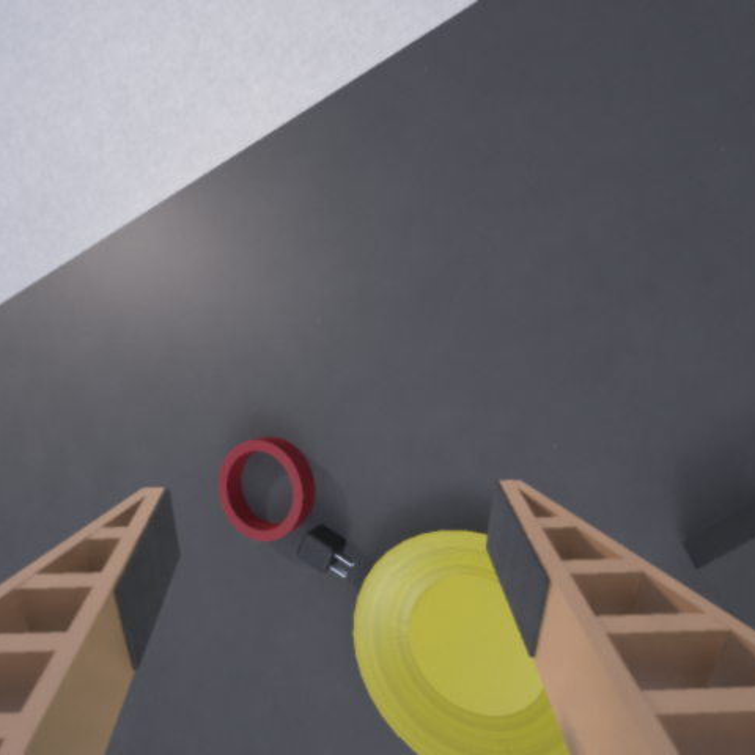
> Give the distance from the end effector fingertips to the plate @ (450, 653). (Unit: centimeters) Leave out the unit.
38.8
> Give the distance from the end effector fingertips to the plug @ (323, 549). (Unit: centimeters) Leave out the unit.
35.5
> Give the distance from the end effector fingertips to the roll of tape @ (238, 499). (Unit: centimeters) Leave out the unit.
42.5
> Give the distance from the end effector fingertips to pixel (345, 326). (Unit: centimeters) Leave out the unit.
36.4
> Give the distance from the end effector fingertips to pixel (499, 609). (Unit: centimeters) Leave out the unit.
36.1
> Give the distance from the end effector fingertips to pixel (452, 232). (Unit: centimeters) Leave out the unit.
35.8
